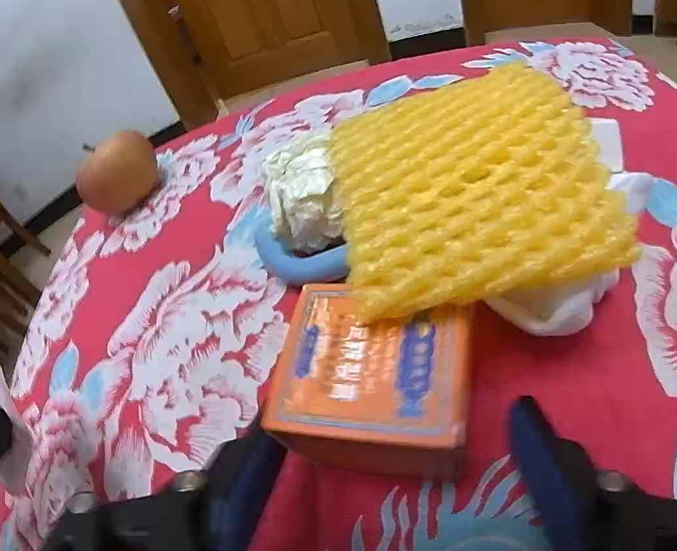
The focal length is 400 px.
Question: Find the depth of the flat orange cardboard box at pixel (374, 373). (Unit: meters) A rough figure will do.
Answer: 0.09 meters, roughly.

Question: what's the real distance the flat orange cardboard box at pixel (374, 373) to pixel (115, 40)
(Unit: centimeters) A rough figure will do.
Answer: roughly 188 centimeters

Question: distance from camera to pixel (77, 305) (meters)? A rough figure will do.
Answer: It's about 0.24 meters away.

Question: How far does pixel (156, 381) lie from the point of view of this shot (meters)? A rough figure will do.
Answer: That's 0.17 meters.

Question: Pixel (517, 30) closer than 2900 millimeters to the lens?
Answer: yes

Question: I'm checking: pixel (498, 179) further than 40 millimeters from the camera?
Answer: yes

